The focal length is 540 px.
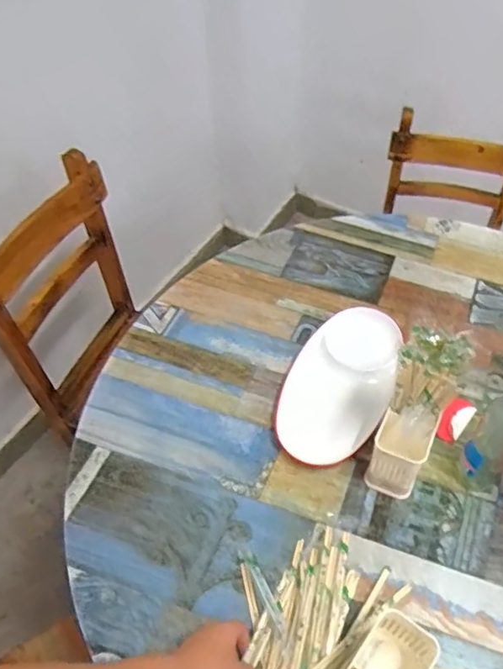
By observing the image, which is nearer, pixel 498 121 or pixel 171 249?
pixel 498 121

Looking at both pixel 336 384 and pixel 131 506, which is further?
pixel 336 384

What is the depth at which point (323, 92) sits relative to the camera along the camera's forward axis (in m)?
1.99

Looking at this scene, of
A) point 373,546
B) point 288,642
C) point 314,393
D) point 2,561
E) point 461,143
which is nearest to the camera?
point 288,642

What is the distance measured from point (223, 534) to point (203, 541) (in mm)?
28

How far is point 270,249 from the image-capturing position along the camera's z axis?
3.800 ft

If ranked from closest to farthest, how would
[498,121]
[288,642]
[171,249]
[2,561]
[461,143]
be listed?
[288,642] → [461,143] → [2,561] → [498,121] → [171,249]

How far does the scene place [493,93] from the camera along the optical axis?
1847 mm

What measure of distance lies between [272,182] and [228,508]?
1.69 metres

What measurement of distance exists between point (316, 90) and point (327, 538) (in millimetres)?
1692

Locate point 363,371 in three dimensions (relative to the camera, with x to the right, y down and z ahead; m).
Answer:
(0.203, 0.067, 0.941)

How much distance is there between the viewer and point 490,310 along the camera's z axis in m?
1.05

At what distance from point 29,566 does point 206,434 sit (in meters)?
0.93

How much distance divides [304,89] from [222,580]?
1739 mm

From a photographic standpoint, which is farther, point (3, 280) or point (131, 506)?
point (3, 280)

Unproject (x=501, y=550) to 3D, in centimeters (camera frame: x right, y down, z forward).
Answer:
(37.1, 32.0, 73.2)

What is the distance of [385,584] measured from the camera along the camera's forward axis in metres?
0.71

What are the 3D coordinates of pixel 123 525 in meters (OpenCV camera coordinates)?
(-0.179, 0.280, 0.803)

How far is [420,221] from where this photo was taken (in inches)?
48.28

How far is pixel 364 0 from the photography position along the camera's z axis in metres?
1.78

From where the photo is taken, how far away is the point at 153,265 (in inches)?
95.11

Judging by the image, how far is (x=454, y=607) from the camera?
69.1 centimetres

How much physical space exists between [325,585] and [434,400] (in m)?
0.29
